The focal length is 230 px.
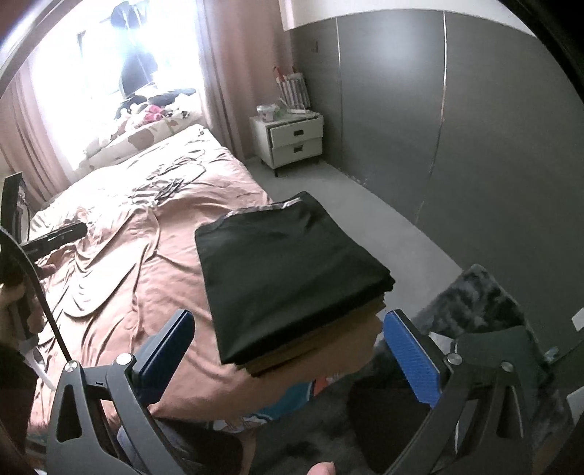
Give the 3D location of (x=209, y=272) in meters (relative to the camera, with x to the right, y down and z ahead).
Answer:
(-0.148, 0.052, 0.422)

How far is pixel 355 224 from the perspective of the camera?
51.91 inches

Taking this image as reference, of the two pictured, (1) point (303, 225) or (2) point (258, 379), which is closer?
(2) point (258, 379)

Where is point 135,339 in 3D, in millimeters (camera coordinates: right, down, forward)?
(-319, 200, 385)

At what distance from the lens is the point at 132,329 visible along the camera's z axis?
0.404 m

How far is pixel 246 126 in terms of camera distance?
5.758ft

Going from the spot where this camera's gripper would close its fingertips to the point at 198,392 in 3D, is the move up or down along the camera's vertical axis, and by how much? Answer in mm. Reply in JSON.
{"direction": "down", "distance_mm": 220}

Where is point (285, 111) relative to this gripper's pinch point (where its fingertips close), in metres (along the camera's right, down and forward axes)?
(-0.017, -1.068, 1.473)

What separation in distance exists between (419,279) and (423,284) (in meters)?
0.034

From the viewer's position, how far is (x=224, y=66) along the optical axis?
1356 mm

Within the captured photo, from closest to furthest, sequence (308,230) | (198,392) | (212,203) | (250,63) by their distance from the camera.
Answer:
(198,392), (308,230), (212,203), (250,63)

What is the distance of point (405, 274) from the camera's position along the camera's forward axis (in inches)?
40.53

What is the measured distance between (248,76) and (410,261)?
5.769 feet

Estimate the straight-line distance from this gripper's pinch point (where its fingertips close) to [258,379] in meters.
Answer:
0.291

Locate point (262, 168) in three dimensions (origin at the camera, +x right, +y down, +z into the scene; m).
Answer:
(-0.213, -0.651, 1.915)

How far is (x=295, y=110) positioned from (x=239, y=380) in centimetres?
183.6

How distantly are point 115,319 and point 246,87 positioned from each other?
5.994ft

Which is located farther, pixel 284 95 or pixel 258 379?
pixel 284 95

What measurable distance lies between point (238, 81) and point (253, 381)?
1.929m

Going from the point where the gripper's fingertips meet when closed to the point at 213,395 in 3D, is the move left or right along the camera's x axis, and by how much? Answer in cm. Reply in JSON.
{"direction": "left", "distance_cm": 12.9}

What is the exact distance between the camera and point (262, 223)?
0.516m

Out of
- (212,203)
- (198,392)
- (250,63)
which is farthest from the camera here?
(250,63)

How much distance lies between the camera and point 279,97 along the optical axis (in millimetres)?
1724

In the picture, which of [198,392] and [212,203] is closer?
[198,392]

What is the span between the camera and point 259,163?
78.34 inches

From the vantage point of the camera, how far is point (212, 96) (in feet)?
4.730

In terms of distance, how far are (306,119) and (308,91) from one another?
329 millimetres
